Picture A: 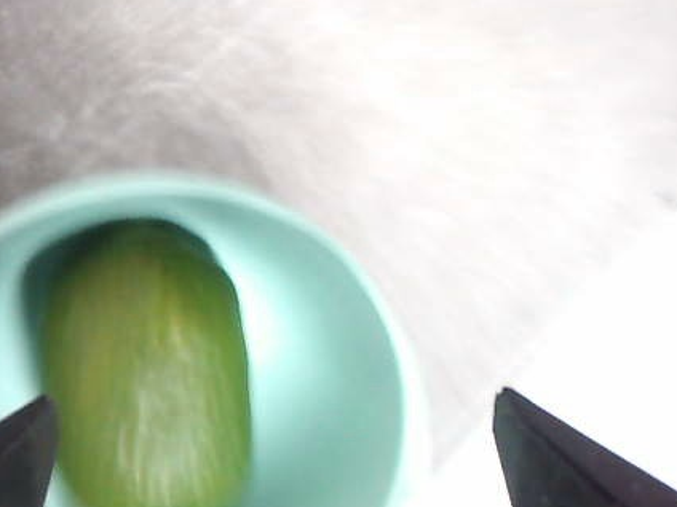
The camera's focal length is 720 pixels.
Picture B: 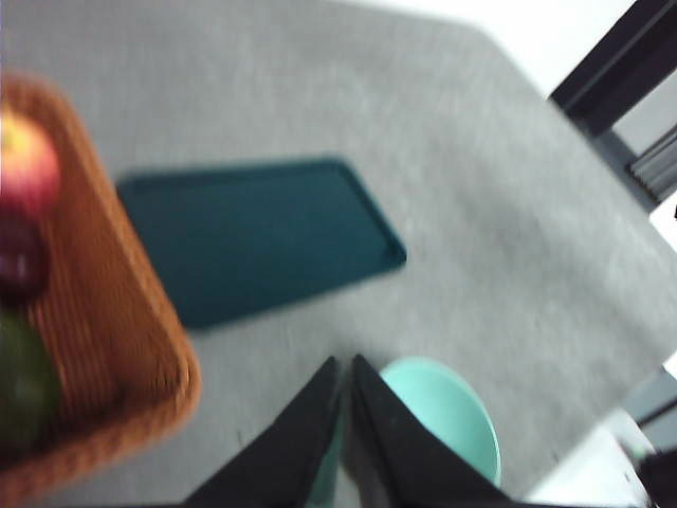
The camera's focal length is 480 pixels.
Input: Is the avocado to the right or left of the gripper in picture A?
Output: left
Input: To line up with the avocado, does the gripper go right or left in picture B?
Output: left
